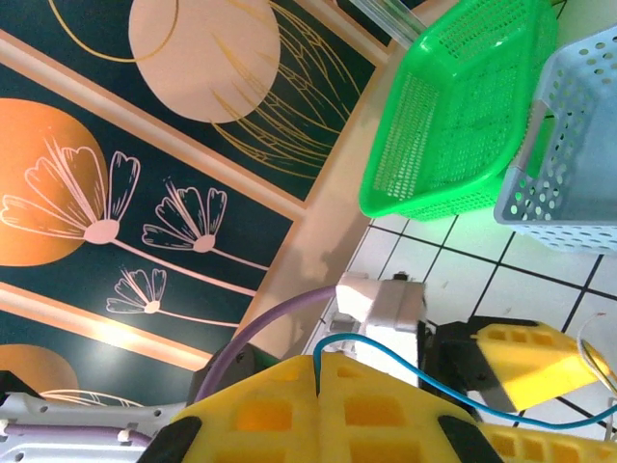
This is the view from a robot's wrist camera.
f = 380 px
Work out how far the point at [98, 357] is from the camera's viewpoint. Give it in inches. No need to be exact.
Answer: Roughly 27 inches.
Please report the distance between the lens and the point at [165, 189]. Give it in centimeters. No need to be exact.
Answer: Its depth is about 67 centimeters.
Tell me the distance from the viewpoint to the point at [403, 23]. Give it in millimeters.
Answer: It's 736 millimeters away.
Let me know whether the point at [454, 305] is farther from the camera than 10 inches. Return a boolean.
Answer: True
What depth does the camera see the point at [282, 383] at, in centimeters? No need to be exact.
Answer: 8 centimeters from the camera.
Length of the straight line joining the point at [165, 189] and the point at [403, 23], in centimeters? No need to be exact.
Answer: Roughly 55 centimeters in a straight line.
